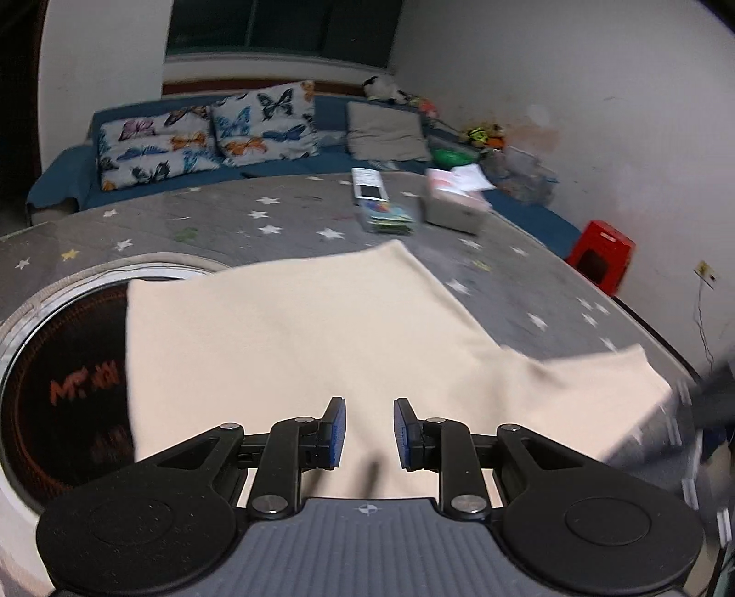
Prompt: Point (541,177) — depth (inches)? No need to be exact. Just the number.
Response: 68

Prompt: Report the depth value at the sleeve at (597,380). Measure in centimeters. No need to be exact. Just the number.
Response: 26

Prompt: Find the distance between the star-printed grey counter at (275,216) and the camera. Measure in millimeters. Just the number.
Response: 399

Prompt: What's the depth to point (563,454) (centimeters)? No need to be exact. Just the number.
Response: 7

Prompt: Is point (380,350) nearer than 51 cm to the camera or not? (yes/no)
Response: Yes.

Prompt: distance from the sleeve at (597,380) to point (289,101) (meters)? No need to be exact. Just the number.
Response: 1.97

